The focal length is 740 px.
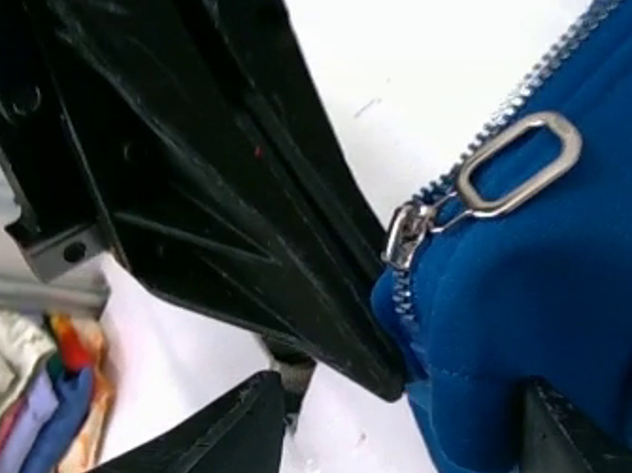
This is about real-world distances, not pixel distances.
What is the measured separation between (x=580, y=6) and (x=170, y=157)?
30.9cm

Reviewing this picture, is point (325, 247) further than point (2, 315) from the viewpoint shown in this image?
No

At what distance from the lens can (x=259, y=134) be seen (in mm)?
161

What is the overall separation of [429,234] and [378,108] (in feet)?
1.348

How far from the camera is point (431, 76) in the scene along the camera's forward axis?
49.6 centimetres

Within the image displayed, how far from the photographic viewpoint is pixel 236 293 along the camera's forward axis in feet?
0.616

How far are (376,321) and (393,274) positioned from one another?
0.014 meters

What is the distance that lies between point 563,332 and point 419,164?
0.365 meters

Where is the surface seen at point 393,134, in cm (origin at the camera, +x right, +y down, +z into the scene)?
(5.4, -7.0, 51.5)

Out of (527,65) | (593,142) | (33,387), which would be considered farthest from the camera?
(33,387)

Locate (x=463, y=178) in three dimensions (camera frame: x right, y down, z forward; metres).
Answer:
(0.026, -0.010, 0.130)

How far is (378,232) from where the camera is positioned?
162 millimetres

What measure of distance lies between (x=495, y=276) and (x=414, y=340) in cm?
3.3

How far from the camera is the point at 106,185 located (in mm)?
182

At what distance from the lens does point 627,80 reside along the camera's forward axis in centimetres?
12.0

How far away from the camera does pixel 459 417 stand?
5.20 inches

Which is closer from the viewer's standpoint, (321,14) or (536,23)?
(536,23)

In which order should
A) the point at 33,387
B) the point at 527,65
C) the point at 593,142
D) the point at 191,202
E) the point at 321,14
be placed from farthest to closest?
the point at 33,387
the point at 321,14
the point at 527,65
the point at 191,202
the point at 593,142

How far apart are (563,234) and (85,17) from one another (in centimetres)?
9.7

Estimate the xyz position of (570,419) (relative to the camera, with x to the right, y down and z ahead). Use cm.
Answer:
(3.9, 2.8, 10.7)

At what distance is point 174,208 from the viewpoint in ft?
0.602

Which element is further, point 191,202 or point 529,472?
point 191,202

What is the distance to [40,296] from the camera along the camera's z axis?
84.0cm
